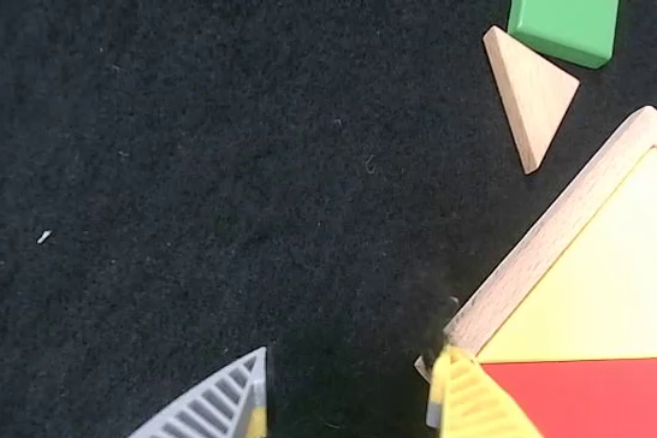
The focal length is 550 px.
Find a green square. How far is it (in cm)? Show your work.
Pixel: (563, 23)
Opposite edges: (510, 34), (614, 34)
Size in the image = 614 - 510 = 104 px
Physical size: about 3.6 cm
Distance from the camera = focal length * physical size / size in the image = 550 * 3.6 / 104 = 19.0 cm
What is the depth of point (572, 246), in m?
0.17
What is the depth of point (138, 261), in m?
0.15
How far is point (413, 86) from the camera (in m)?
0.18
